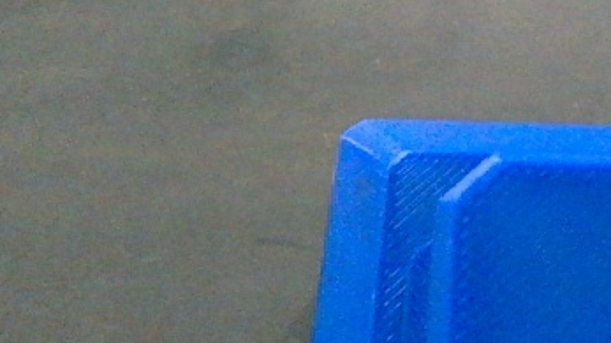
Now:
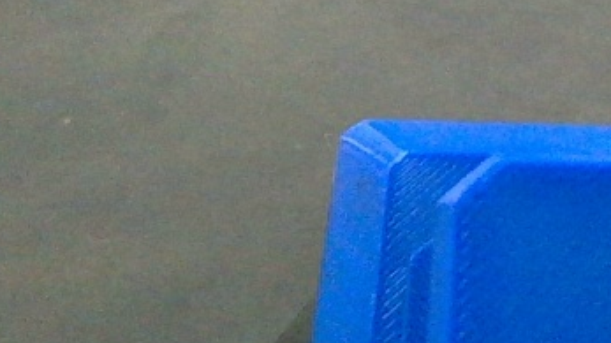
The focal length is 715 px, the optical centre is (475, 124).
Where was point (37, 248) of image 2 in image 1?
hidden
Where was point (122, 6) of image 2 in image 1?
out of view
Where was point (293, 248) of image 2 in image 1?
hidden
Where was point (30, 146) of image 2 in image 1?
[353, 78]
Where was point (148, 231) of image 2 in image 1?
hidden
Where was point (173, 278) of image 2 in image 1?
hidden
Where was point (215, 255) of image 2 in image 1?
hidden
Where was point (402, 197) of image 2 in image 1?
on the gripper
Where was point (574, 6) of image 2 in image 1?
out of view
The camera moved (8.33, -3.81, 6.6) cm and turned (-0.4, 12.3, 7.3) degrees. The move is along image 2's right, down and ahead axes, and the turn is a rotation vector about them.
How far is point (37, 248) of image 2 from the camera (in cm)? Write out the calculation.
Match in image 1: hidden, so can't triangulate
Depth by eye ≈ 41.7 cm
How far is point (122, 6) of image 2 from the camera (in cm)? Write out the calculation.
Match in image 1: out of view, so can't triangulate
Depth by eye ≈ 74.8 cm
